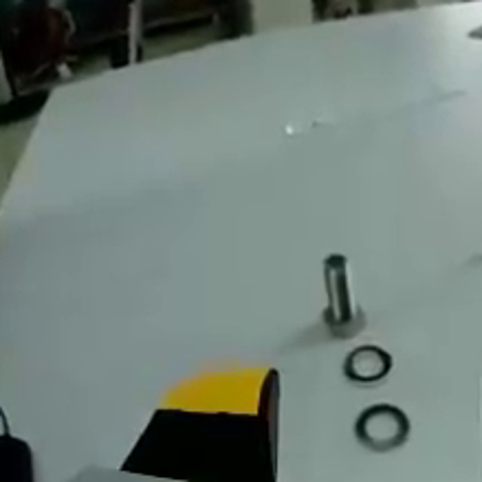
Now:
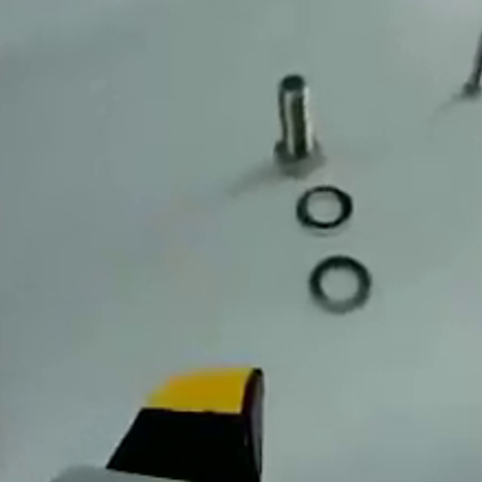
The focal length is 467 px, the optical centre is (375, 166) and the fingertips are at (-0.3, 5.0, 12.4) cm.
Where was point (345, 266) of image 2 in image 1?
[387, 412]
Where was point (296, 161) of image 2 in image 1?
[341, 324]
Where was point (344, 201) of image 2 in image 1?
[384, 358]
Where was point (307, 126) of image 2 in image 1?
[350, 295]
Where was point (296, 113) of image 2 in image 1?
[340, 285]
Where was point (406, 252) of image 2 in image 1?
[440, 397]
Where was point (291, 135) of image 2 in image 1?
[336, 303]
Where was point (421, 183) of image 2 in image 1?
[452, 338]
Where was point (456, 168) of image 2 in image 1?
out of view
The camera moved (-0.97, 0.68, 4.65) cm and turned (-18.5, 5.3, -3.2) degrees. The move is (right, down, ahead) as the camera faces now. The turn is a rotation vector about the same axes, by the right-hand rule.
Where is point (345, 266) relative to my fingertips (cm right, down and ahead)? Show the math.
Same point in image 1: (387, 412)
Lens distortion: too large to triangulate
Depth ~ 26.6 cm
Right of the camera = (x - centre x) * depth / focal length = (345 - 375) * 26.6 / 467 = -1.7 cm
Down from the camera = (y - centre y) * depth / focal length = (266 - 166) * 26.6 / 467 = 5.7 cm
From the fingertips = (right, down, depth) - fingertips = (-1.7, 5.7, 26.6) - (-0.3, 5.0, 12.4) = (-1.4, 0.7, 14.2) cm
Between the fingers? no
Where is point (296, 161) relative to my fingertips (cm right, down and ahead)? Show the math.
Same point in image 1: (341, 324)
Lens distortion: small
Without the rotation = (341, 324) rotated by (18.5, -5.3, 3.2) degrees = (295, 165)
Shift in y = 165 - 161 = 4 px, too small to triangulate
Depth ~ 31.0 cm
Right of the camera ~ -5.4 cm
Down from the camera ~ -0.3 cm
From the fingertips = (right, down, depth) - fingertips = (-5.4, -0.3, 31.0) - (-0.3, 5.0, 12.4) = (-5.1, -5.3, 18.6) cm
Between the fingers? no
